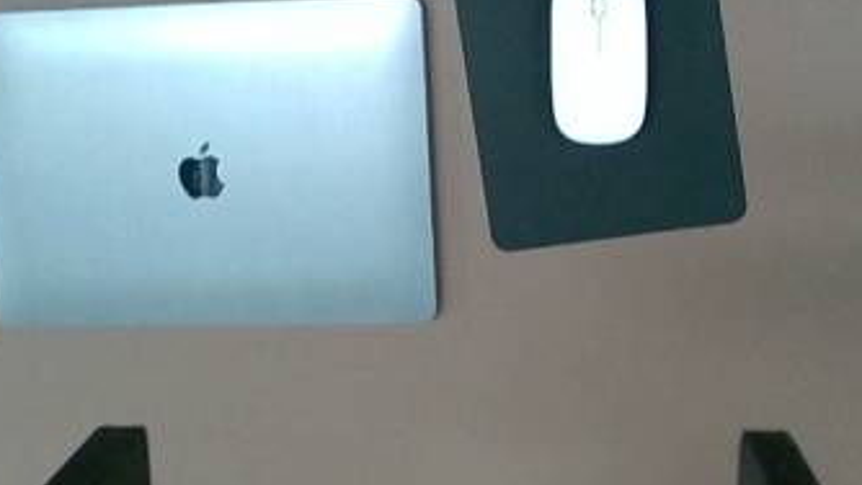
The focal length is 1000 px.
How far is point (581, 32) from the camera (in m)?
0.614
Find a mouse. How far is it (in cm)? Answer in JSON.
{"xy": [597, 1], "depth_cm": 61.2}
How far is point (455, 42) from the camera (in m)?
0.640
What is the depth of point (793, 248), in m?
0.635
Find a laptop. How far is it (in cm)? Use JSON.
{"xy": [215, 163], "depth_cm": 65.1}
